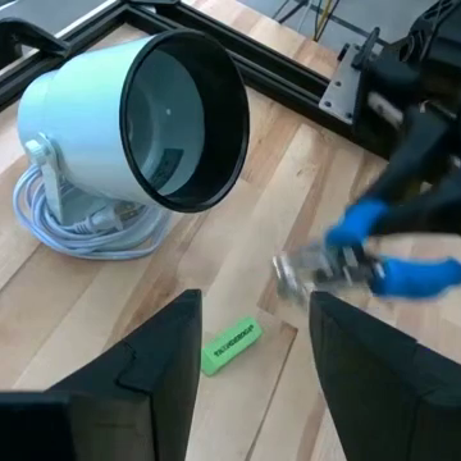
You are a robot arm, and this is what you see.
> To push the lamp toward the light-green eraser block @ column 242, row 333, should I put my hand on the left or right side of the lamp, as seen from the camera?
left
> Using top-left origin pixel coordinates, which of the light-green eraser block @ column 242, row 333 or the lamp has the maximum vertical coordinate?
the light-green eraser block
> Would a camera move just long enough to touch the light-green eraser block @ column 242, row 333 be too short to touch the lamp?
no
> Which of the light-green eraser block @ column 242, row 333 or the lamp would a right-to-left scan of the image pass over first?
the light-green eraser block
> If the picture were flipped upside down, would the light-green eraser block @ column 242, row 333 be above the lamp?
yes
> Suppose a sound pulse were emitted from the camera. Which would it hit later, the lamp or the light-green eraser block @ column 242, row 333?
the light-green eraser block
